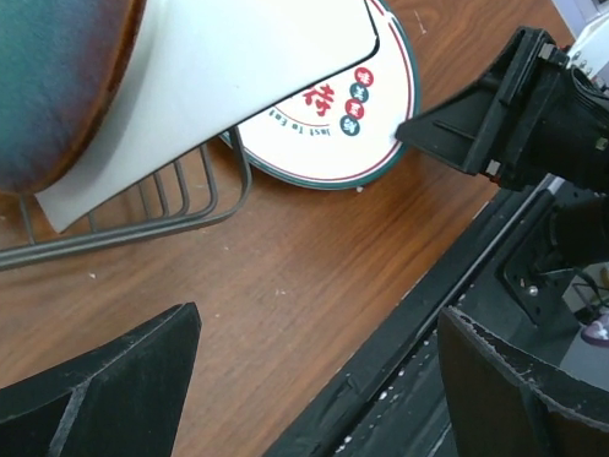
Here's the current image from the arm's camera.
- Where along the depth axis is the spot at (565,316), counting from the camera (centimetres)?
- 44.8 centimeters
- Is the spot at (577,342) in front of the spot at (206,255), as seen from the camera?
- no
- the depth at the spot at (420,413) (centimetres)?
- 36.3 centimeters
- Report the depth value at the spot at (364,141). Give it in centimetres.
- 38.5 centimeters
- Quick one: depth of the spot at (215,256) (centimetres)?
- 32.4 centimeters
